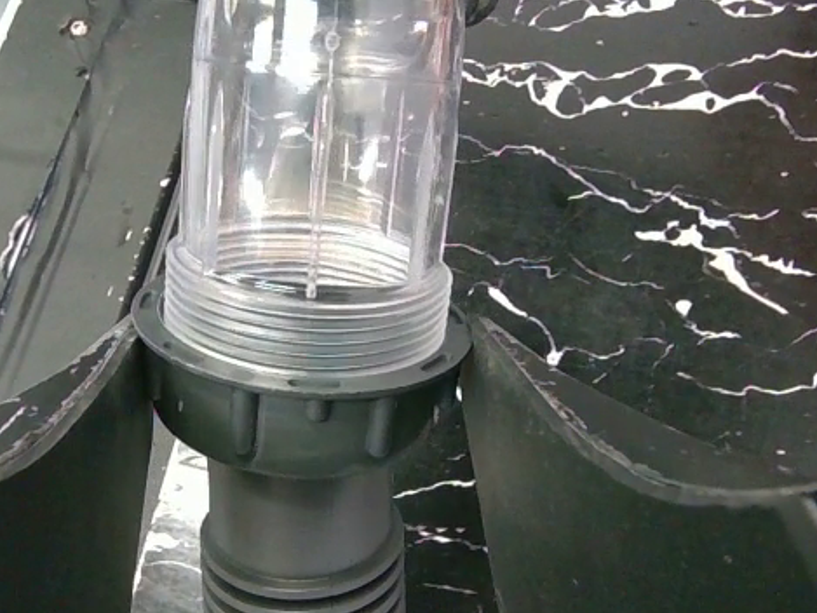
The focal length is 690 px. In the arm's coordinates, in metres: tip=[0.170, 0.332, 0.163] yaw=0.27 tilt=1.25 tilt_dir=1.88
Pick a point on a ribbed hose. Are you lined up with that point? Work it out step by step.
Ribbed hose: at (293, 599)
Going straight down, the gripper lands at: (319, 329)
Offset right in the picture: about -0.004 m
Offset up in the picture: about -0.053 m
Picture right, in the arm's axes = (cos(yaw), sin(yaw)) = (cos(0.27), sin(0.27)) = (0.964, 0.267)
Picture up, in the arm's axes = (-sin(yaw), cos(yaw)) = (-0.267, 0.964)
Move = offset right * picture right + offset up * picture up = -0.004 * (0.964, 0.267) + (-0.053) * (-0.267, 0.964) = (0.010, -0.052) m
Goal = tip + move = (0.170, 0.332) + (0.010, -0.052) = (0.180, 0.280) m
Distance to move = sqrt(0.010^2 + (-0.052)^2) = 0.053 m
Lined up (within 0.02 m)? 0.053 >= 0.02, so no
